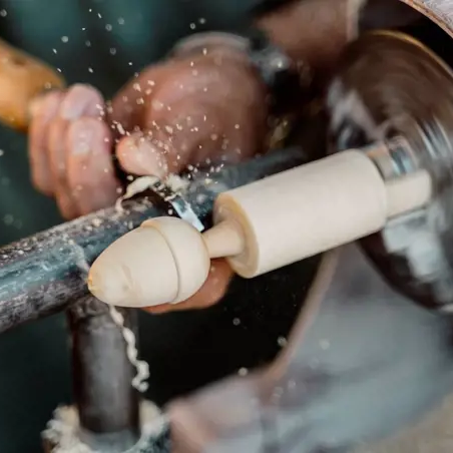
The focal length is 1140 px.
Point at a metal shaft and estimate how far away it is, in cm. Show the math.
Location: (103, 377)
Edge pixels: (91, 297), (113, 451)
Size in the image = sqrt((113 - 91)**2 + (451 - 297)**2) = 156 px
True size ~ 8.6 cm
Distance from the camera = focal length * true size / size in the image = 1140 * 8.6 / 156 = 62.8 cm
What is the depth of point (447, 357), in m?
0.773
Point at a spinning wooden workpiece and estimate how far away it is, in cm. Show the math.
Location: (257, 229)
Edge pixels: (88, 283), (425, 174)
Size in the image = sqrt((425 - 88)**2 + (283 - 174)**2) = 354 px
True size ~ 17.3 cm
Distance from the camera = focal length * true size / size in the image = 1140 * 17.3 / 354 = 55.7 cm
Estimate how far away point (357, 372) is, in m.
0.775
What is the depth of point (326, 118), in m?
0.651
